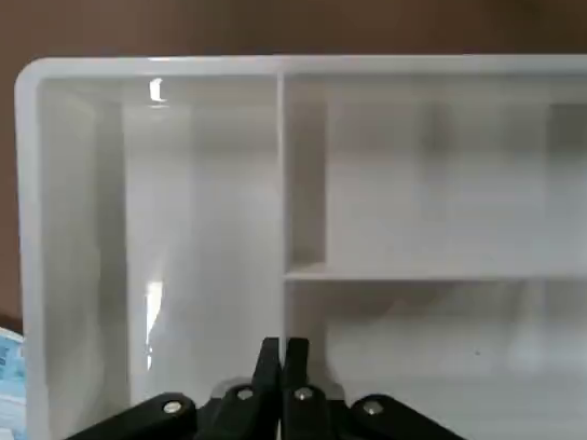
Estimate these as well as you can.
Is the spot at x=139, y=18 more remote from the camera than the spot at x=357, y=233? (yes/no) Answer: yes
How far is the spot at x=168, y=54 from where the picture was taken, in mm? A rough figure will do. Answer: about 365 millimetres
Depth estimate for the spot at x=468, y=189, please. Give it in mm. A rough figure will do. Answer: about 169 millimetres
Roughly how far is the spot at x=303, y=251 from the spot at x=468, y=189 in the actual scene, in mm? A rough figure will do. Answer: about 73 millimetres
